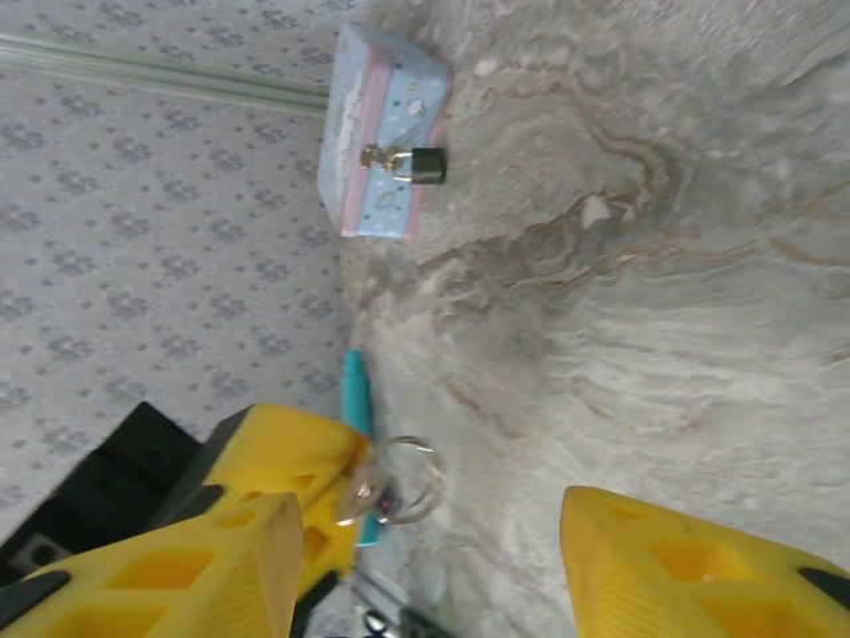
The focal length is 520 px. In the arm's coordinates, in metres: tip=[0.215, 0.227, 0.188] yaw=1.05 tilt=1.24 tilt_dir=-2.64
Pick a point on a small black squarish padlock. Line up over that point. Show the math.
Small black squarish padlock: at (425, 165)
Spot straight below the gripper: right of the picture
Error right in the picture ≈ -0.325 m
Error up in the picture ≈ 0.200 m
Picture right, in the arm's axes = (cos(yaw), sin(yaw)) = (cos(1.05), sin(1.05)) = (0.498, 0.867)
Picture up, in the arm's axes = (-sin(yaw), cos(yaw)) = (-0.867, 0.498)
Move = error right × picture right + error up × picture up = -0.325 × (0.498, 0.867) + 0.200 × (-0.867, 0.498) = (-0.335, -0.182) m
Target = tip + move = (0.215, 0.227) + (-0.335, -0.182) = (-0.120, 0.045) m
Length of the move = √((-0.335)² + (-0.182)²) = 0.381 m
Lined up to begin with (within 0.02 m)? 0.381 ≥ 0.02, so no
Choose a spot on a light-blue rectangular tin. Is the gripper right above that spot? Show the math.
Light-blue rectangular tin: at (380, 120)
Spot straight below the gripper: right of the picture
Error right in the picture ≈ -0.330 m
Error up in the picture ≈ 0.237 m
Picture right, in the arm's axes = (cos(yaw), sin(yaw)) = (cos(1.05), sin(1.05)) = (0.498, 0.867)
Picture up, in the arm's axes = (-sin(yaw), cos(yaw)) = (-0.867, 0.498)
Move = error right × picture right + error up × picture up = -0.330 × (0.498, 0.867) + 0.237 × (-0.867, 0.498) = (-0.370, -0.168) m
Target = tip + move = (0.215, 0.227) + (-0.370, -0.168) = (-0.155, 0.059) m
Length of the move = √((-0.370)² + (-0.168)²) = 0.406 m
Lined up (within 0.02 m)? 0.406 ≥ 0.02, so no
